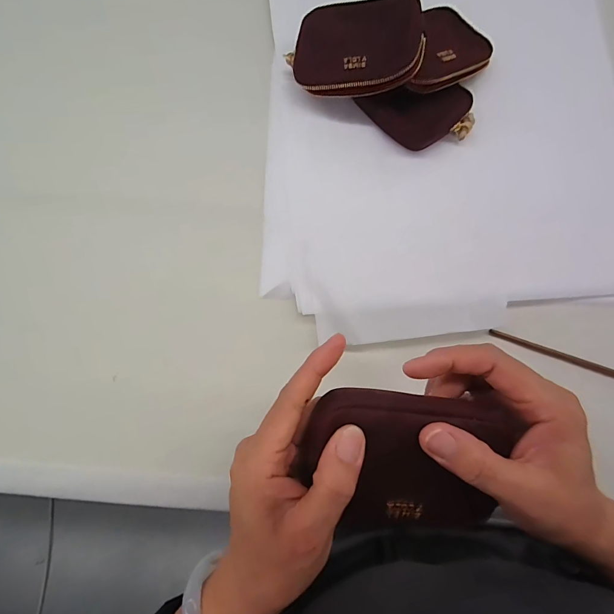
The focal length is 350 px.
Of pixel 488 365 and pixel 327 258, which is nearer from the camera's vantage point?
pixel 488 365

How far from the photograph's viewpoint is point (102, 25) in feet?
1.768

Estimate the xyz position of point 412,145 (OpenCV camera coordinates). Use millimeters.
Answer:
(103, -157, 336)

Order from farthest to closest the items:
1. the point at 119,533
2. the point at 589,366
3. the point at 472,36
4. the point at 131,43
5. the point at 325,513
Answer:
the point at 119,533 → the point at 131,43 → the point at 472,36 → the point at 589,366 → the point at 325,513

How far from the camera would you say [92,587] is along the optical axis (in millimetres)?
988

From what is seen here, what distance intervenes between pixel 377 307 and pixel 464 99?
222 millimetres

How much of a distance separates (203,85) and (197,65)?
0.108 feet

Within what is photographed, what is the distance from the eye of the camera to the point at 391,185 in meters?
0.338

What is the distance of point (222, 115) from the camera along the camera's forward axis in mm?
664

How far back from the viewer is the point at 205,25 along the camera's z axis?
2.018 ft

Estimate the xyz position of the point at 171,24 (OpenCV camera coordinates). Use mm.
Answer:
(-234, -487, 594)

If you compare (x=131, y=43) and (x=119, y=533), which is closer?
(x=131, y=43)

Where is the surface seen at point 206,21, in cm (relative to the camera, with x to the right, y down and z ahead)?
(-17.8, -50.9, 61.3)

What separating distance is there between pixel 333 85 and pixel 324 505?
345mm

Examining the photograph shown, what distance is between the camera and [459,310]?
0.319 meters

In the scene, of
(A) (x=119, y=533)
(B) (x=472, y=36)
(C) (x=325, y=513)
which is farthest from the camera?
(A) (x=119, y=533)

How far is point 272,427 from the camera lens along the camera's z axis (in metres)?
0.188

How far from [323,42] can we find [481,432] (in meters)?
0.358

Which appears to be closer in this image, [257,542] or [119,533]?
[257,542]

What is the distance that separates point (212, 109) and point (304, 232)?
1.610 feet

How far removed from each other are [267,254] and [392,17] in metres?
0.240

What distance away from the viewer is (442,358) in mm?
194

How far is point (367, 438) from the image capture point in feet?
0.612
